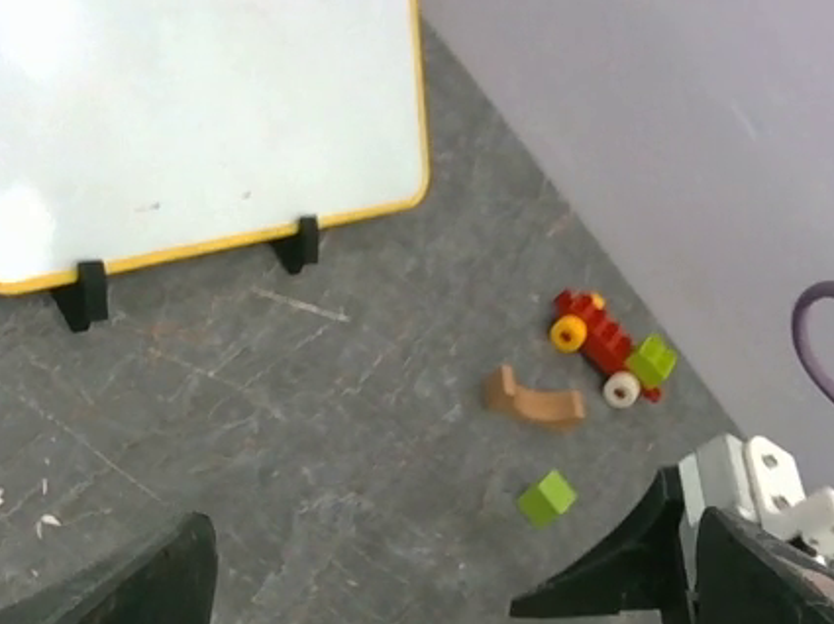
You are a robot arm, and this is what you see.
- fingertips to the board at (187,97) along approach axis: 35.1 centimetres
- lateral gap to the board at (187,97): 14.6 centimetres left
- the green cube at (550,497) fingertip range: 42.8 centimetres
